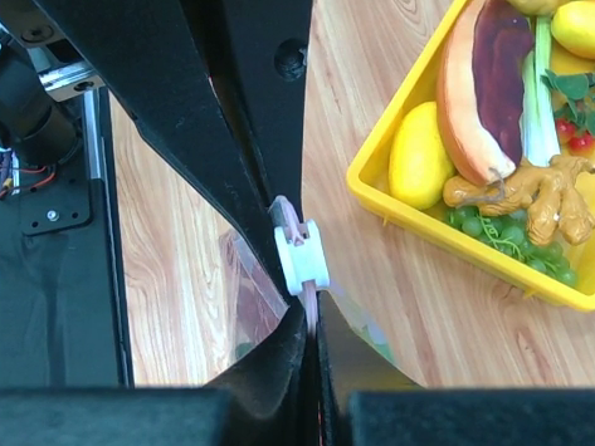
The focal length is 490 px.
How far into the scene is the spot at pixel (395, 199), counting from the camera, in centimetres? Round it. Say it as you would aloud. forty-six centimetres
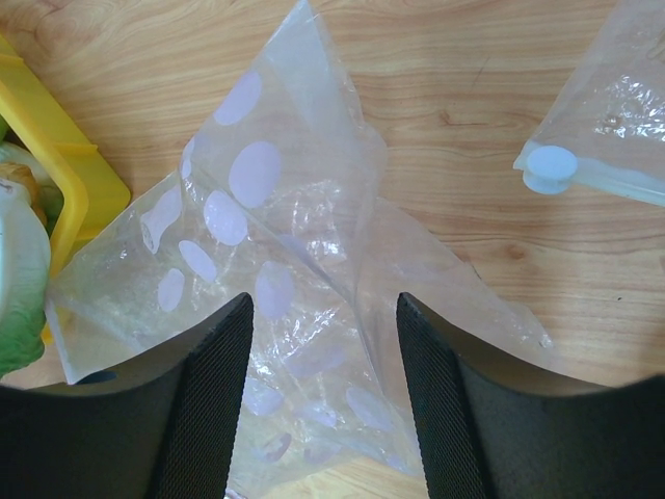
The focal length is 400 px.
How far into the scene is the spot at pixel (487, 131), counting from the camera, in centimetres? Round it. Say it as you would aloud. twenty-one centimetres
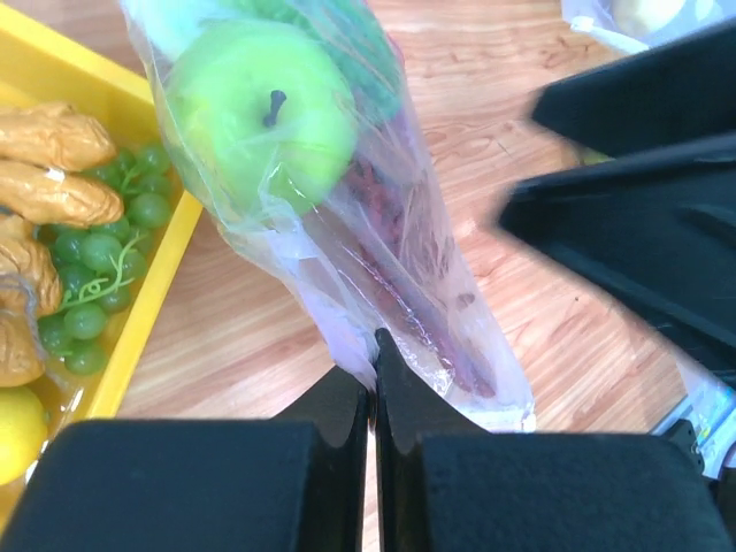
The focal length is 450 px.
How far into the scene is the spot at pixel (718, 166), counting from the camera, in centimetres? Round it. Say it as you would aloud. seven centimetres
